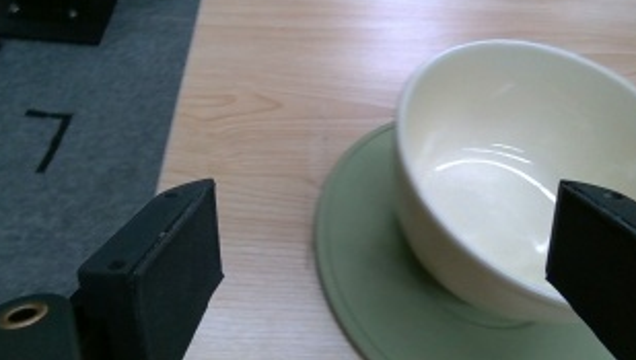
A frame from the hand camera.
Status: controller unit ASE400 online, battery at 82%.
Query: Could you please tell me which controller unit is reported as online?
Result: Unit ASE400
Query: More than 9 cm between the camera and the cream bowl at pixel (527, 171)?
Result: Yes.
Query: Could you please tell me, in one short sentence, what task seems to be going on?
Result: The gripper seems to be placing a bowl on a flat round green object or picking it up from there.
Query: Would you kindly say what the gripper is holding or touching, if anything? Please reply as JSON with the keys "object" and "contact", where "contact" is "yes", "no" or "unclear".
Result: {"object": "cream bowl", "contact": "unclear"}
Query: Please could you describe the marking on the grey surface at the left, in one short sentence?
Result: There is a black marking shaped like a 7 on the grey surface.
